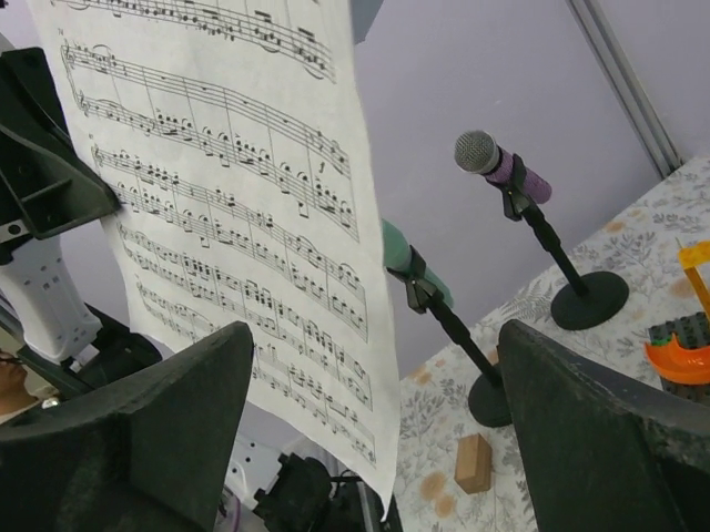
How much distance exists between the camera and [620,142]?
82.5 centimetres

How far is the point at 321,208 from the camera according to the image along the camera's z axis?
0.157 m

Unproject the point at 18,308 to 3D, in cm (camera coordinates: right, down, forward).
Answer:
(-33.3, 4.2, 48.6)

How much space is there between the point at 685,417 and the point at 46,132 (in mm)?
302

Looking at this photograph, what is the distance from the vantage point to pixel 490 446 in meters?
0.585

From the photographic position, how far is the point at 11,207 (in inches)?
11.27

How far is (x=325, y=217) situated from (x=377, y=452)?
10.5 centimetres

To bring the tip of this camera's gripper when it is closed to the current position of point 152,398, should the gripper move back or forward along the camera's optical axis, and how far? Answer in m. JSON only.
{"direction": "back", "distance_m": 0.062}

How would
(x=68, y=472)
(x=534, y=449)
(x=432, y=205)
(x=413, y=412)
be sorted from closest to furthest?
(x=68, y=472) → (x=534, y=449) → (x=413, y=412) → (x=432, y=205)

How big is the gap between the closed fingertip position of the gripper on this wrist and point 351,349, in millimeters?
36

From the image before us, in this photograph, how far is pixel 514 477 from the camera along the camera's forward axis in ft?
1.727

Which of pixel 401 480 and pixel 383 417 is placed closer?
pixel 383 417

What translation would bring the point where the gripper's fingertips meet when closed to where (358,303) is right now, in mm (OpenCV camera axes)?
(-5, -7, 18)

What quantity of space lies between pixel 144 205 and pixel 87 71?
6.0cm

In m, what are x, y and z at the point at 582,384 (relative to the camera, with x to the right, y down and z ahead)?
(0.043, 0.022, 0.088)

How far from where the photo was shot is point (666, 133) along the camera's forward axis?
2.644 ft

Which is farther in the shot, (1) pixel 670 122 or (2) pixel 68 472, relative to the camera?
(1) pixel 670 122

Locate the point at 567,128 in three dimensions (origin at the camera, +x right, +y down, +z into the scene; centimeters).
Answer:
(36.5, -23.7, 80.7)

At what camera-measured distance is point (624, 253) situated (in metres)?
0.711

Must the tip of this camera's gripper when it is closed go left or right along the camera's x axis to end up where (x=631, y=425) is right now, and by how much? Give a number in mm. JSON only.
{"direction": "right", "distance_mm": 35}

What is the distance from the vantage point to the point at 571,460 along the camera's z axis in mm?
91

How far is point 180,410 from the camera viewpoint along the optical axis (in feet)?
0.318

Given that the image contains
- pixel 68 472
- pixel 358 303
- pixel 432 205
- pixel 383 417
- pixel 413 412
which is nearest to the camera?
pixel 68 472

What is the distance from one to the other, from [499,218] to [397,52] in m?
0.326

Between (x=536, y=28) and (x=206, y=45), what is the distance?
75.7 centimetres

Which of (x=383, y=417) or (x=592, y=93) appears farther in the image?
(x=592, y=93)

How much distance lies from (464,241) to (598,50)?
38.0 centimetres
